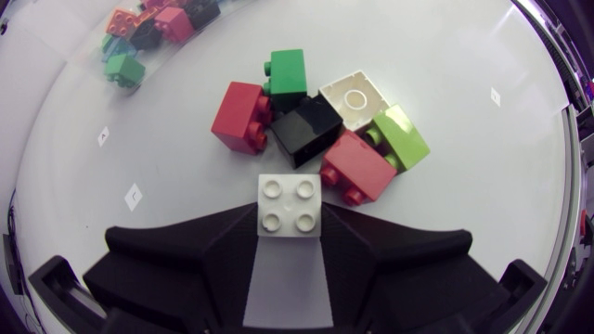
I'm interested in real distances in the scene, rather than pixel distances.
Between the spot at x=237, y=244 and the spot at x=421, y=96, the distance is 15.6 cm.
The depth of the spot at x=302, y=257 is 11.0 cm.
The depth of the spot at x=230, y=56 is 15.8 cm.
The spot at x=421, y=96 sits 13.4 cm from the camera.
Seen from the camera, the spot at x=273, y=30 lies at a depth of 16.4 cm.
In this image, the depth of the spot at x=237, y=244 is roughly 6.7 cm.
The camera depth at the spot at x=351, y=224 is 6.5 cm.
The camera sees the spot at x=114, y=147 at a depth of 14.4 cm.
